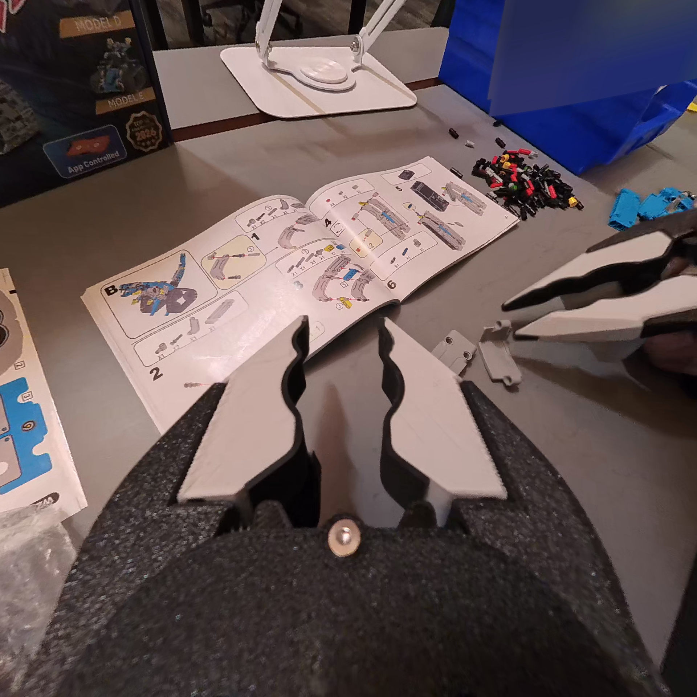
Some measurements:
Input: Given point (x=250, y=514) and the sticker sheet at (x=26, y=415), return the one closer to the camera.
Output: Point (x=250, y=514).
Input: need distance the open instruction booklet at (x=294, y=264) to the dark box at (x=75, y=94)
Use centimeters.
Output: It comes to 18.8 centimeters.
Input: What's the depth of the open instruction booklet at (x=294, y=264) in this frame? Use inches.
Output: The camera is 8.1 inches from the open instruction booklet at (x=294, y=264).
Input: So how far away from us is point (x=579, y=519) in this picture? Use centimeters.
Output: 5.8 centimeters.
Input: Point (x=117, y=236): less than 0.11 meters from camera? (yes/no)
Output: no
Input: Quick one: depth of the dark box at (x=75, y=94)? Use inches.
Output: Roughly 7.9 inches from the viewpoint.
